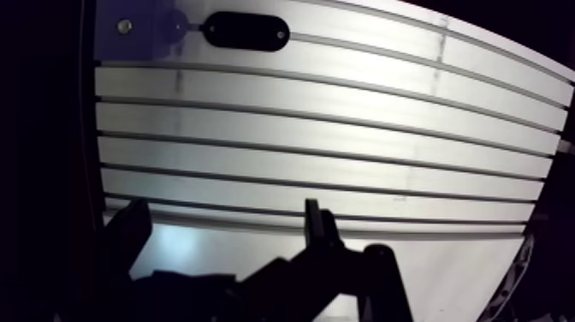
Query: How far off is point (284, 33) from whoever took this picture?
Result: 36.9 cm
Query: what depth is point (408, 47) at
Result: 39.2 cm
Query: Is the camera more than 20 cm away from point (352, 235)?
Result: yes
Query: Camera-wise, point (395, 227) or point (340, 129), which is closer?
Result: point (340, 129)
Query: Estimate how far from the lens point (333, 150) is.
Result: 45.2 cm
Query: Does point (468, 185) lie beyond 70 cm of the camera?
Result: no
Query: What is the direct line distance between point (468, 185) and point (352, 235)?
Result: 21.6 cm
